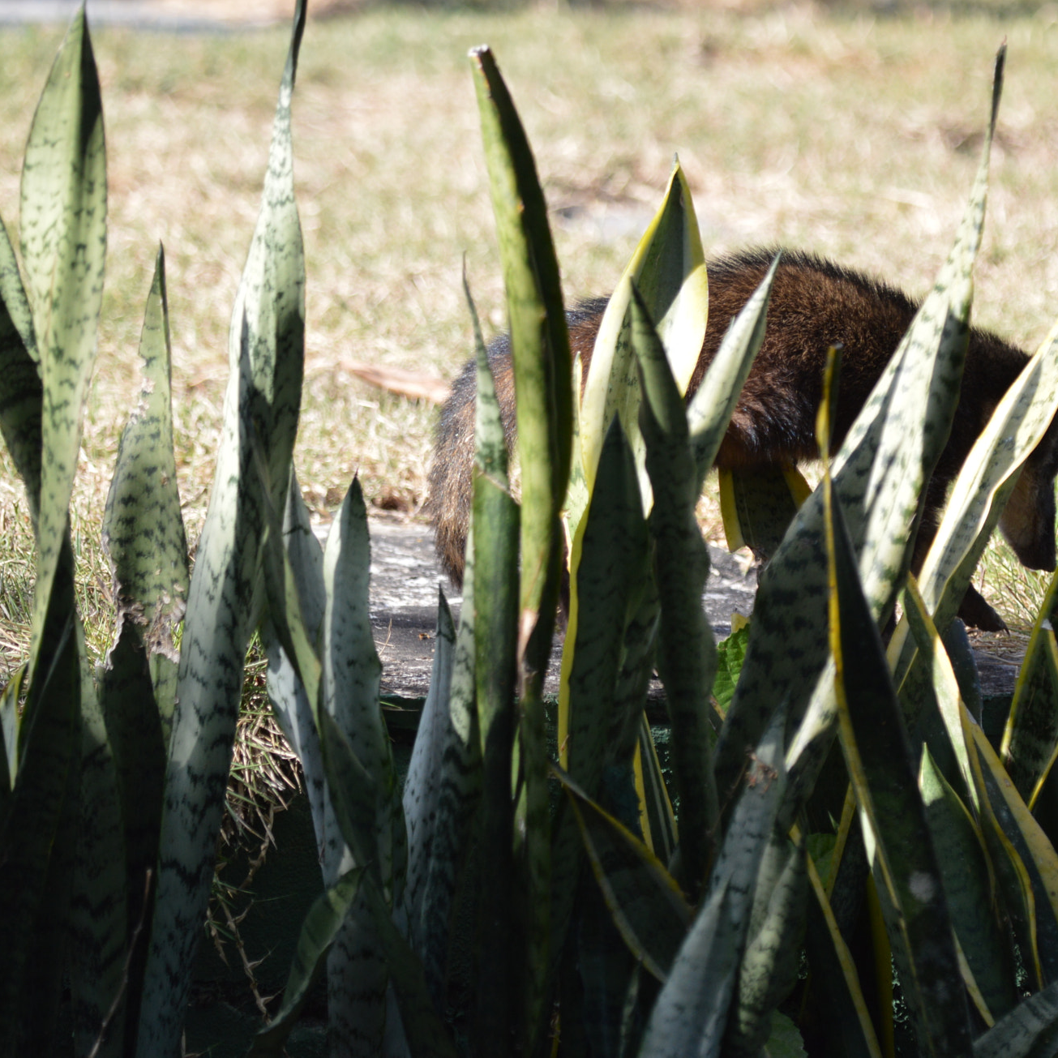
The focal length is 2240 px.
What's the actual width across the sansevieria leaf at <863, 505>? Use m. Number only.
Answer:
0.06
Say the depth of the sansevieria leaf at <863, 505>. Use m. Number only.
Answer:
1.24
